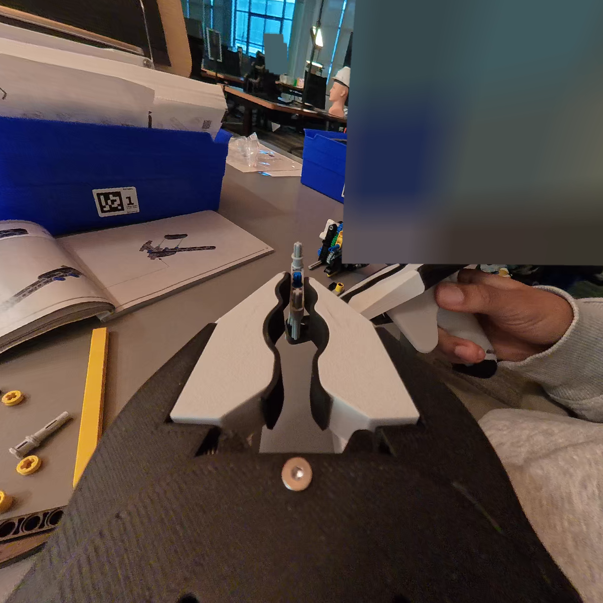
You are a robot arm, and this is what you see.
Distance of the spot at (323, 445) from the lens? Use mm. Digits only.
164
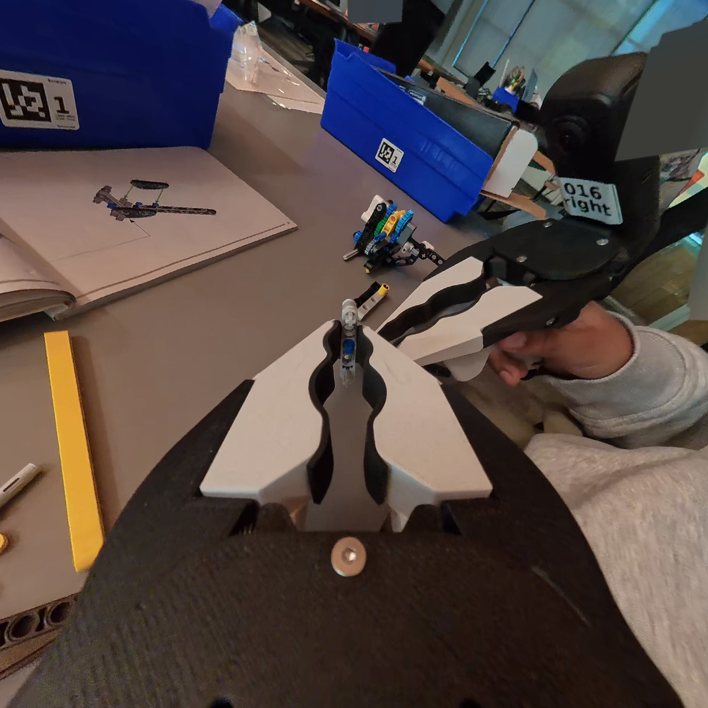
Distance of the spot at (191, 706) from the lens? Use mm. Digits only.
36
